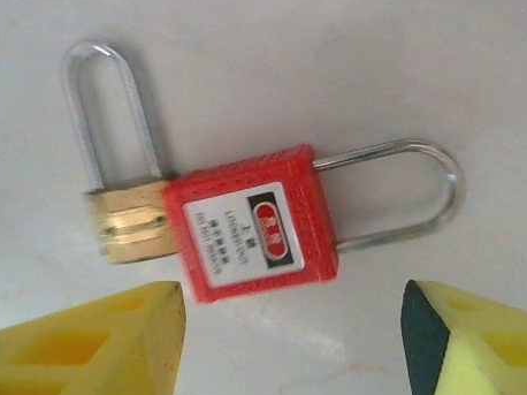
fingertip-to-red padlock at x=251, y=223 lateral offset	left by 1.3cm
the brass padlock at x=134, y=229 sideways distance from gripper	left by 5.2cm
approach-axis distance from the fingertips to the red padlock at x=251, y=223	3.8cm
